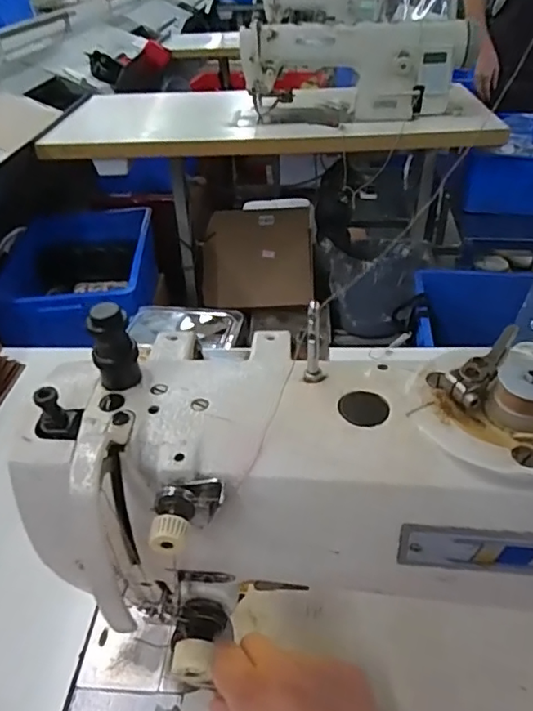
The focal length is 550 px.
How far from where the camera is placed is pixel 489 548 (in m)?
0.219

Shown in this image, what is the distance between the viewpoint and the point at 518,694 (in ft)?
1.145

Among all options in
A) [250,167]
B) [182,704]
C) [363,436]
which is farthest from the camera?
[250,167]

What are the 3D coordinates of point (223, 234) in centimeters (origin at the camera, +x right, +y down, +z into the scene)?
(-13.8, -39.1, 177.0)

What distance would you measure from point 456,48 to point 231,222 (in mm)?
790

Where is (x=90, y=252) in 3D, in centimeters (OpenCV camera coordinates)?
(-50.4, -29.4, 157.4)

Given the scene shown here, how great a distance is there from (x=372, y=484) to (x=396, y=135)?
1.251 metres

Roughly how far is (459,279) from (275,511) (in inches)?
46.68

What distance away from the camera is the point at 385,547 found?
0.225m

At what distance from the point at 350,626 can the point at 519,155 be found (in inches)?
62.47

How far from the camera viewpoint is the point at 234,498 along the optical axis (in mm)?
223

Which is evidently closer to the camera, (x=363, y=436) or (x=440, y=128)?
(x=363, y=436)

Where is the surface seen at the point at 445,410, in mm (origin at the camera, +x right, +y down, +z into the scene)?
(75, 23, 232)

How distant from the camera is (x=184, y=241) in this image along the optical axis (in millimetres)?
1716

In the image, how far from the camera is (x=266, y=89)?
1.396m

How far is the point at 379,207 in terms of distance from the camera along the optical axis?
2515 millimetres

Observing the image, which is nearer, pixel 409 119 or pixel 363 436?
pixel 363 436

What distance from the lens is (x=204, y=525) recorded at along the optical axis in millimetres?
234

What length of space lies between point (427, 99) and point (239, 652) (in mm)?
1360

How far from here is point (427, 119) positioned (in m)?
1.349

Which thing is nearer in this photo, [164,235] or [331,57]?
[331,57]

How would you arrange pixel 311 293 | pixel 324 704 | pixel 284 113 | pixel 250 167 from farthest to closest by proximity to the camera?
1. pixel 250 167
2. pixel 311 293
3. pixel 284 113
4. pixel 324 704

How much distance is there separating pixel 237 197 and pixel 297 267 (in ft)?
3.487
